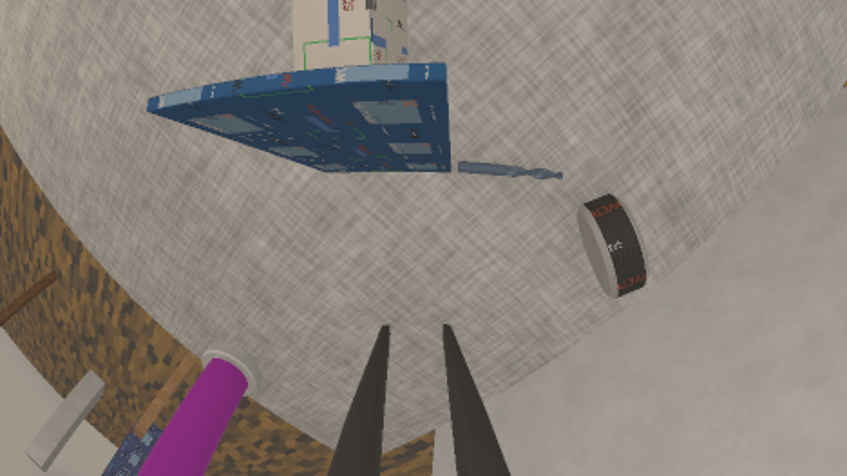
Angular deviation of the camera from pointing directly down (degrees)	26
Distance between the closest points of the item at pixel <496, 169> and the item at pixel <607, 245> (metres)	0.026
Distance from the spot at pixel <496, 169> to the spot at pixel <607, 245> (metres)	0.109
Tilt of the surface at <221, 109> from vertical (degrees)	23
